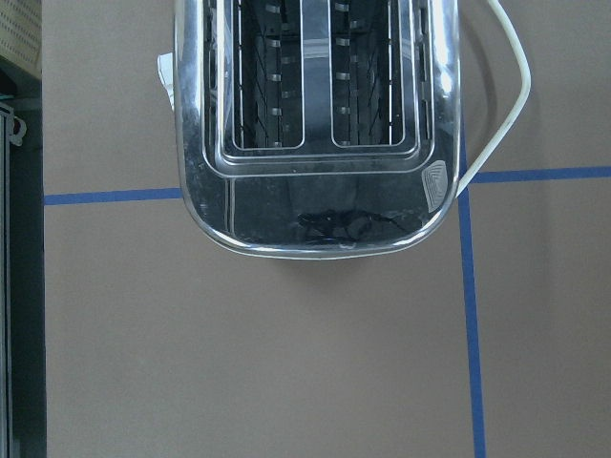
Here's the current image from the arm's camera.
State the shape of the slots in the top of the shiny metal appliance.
Long, narrow rectangles

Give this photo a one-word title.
Toaster

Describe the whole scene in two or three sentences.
A shiny chrome toaster with two long slots is seen from above, cut off by the top edge of the photo. It sits on a plain greyish-brown surface marked with blue lines, with a pale cord curving along its right side. A dark-edged object runs along the left edge of the view.

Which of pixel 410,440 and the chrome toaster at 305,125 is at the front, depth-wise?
In this photo, of pixel 410,440 and the chrome toaster at 305,125, the one closer to the camera is the chrome toaster at 305,125.

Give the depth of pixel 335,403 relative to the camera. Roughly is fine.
Pixel 335,403 has a depth from the camera of 41 cm.

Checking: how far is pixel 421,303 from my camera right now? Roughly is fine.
The depth of pixel 421,303 is 41 cm.

